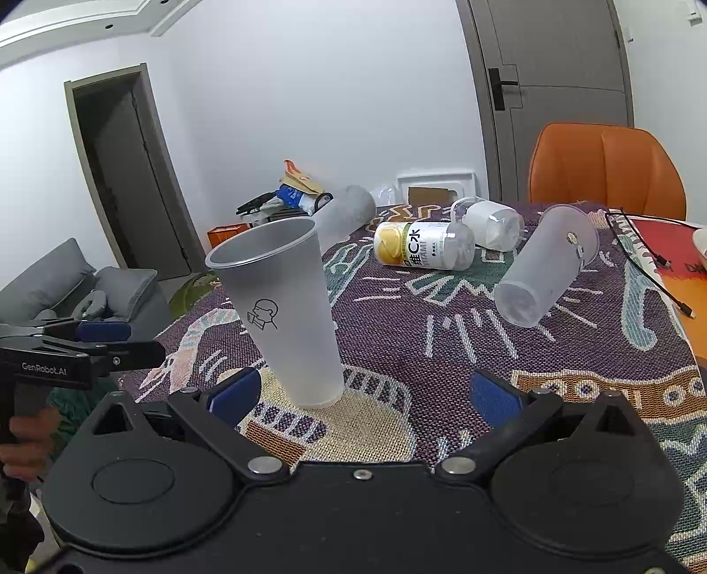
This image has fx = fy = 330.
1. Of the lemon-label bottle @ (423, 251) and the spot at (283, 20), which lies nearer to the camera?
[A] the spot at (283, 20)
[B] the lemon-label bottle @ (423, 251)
B
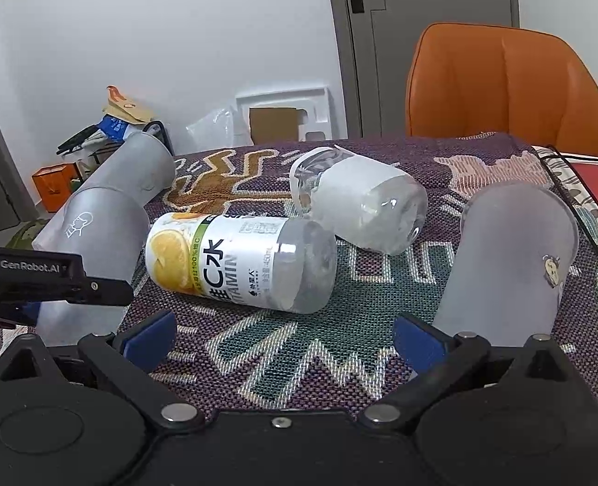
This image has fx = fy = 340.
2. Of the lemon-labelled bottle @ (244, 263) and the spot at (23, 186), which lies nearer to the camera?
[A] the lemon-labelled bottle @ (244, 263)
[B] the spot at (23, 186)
A
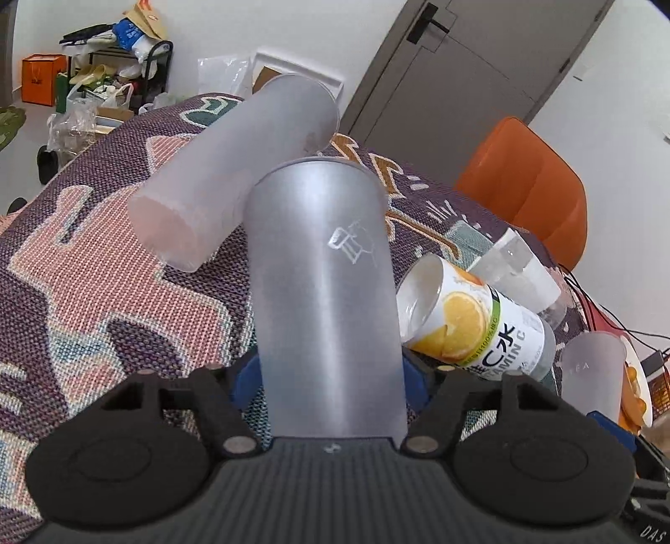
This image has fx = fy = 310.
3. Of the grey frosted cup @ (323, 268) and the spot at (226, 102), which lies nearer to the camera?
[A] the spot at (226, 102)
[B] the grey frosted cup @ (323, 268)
B
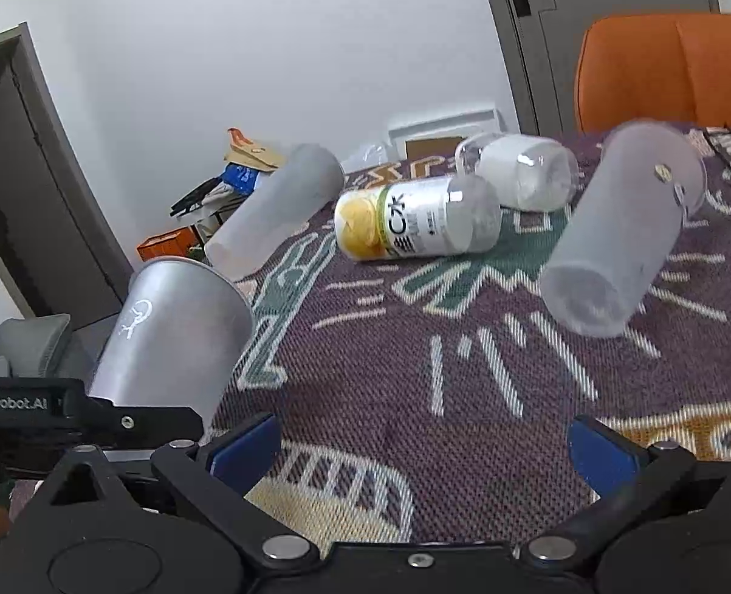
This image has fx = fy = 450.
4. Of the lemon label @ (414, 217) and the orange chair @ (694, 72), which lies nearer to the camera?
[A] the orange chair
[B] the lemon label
B
